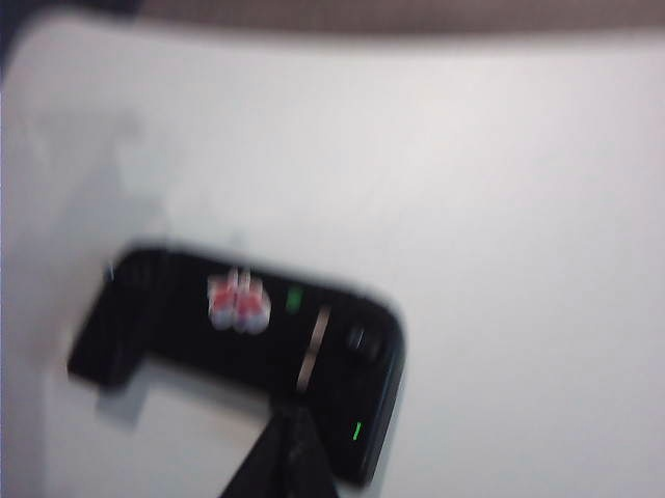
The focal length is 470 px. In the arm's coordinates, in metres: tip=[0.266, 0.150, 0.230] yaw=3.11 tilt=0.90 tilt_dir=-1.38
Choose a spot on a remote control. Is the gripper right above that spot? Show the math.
Remote control: pixel (186, 322)
Spot straight below the gripper: (419, 414)
Gap right in the image: about -0.150 m
Gap up in the image: about 0.055 m
Image right, in the arm's axes = (cos(yaw), sin(yaw)) = (cos(3.11), sin(3.11)) = (-1.000, 0.032)
Image up, in the arm's axes = (-sin(yaw), cos(yaw)) = (-0.032, -1.000)
Move = gap right * image right + gap up * image up = -0.150 * (-1.000, 0.032) + 0.055 * (-0.032, -1.000) = (0.148, -0.060) m
New position = tip + move = (0.266, 0.150) + (0.148, -0.060) = (0.414, 0.090) m
Length of the move = sqrt(0.148^2 + (-0.060)^2) = 0.160 m
Lined up (within 0.02 m)? 0.160 >= 0.02, so no
